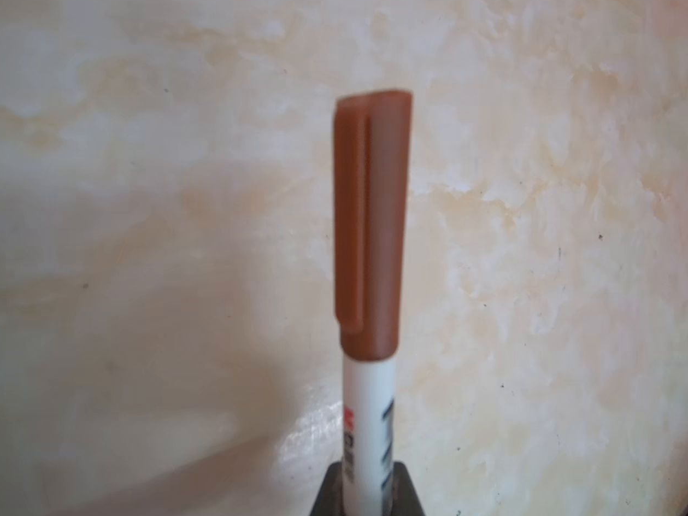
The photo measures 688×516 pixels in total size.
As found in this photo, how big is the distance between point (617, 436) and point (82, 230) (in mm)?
296

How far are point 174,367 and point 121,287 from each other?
0.023 meters

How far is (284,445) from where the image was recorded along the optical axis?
11.3cm

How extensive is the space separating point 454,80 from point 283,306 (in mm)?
111

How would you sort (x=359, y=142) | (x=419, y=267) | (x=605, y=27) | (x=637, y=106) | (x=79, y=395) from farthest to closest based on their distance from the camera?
(x=637, y=106) > (x=605, y=27) > (x=419, y=267) > (x=79, y=395) > (x=359, y=142)

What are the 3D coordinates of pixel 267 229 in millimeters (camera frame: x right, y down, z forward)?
(-22, -8, 111)

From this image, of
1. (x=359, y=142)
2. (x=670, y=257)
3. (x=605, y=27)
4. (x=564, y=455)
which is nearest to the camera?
(x=359, y=142)

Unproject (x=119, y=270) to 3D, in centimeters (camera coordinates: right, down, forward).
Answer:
(-5.4, 0.3, 9.3)

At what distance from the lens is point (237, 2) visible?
108 millimetres

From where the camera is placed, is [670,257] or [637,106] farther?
[670,257]

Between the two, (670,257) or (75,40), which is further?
(670,257)

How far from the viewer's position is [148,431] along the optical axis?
0.095m

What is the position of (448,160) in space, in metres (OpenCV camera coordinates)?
(0.043, -0.037, 0.149)

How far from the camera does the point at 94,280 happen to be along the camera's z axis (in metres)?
0.090

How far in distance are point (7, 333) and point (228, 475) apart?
0.203 feet

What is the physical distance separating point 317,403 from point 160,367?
0.156 ft

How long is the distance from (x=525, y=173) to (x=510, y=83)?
39 millimetres

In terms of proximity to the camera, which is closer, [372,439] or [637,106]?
[372,439]

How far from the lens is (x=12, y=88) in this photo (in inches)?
3.31

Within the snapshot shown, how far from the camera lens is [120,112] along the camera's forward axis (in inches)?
3.68

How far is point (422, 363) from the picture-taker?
0.141m

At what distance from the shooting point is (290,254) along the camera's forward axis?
11.5 cm

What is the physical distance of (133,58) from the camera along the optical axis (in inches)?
3.74
